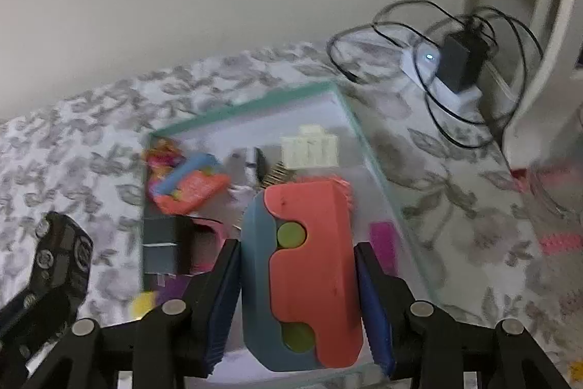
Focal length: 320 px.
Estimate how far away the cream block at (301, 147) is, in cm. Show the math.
True span ≈ 5.2 cm
Edge pixels: (281, 149), (338, 145)
Span in pixels = √((338 − 281)² + (149 − 145)²) = 57 px
Distance = focal length × true span / span in pixels = 320 × 5.2 / 57 = 29.2 cm
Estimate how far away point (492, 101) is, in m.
0.376
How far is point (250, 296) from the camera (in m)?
0.104
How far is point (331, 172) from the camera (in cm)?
28.6
